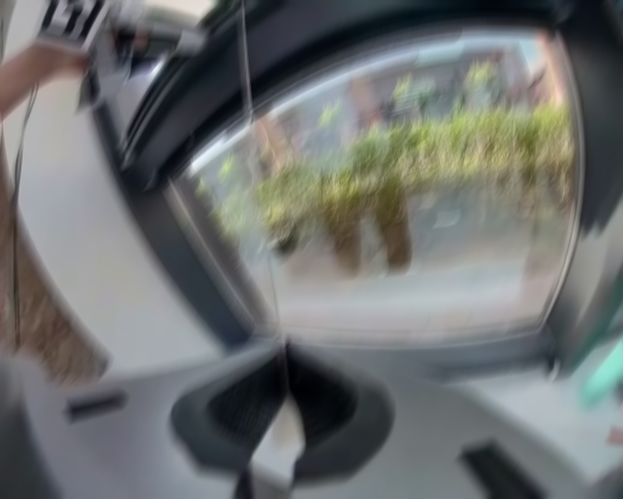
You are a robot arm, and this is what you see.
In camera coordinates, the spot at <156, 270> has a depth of 385 millimeters.
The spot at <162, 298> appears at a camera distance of 393 millimeters.
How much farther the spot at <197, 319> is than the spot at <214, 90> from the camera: 279 millimeters.
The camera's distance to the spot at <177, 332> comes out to 416 millimeters.
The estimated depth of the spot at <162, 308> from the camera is 390 millimeters.
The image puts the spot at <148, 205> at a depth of 349 millimeters.
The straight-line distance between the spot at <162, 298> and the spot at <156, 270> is 79 millimeters.
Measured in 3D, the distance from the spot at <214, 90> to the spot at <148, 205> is 345 millimeters.
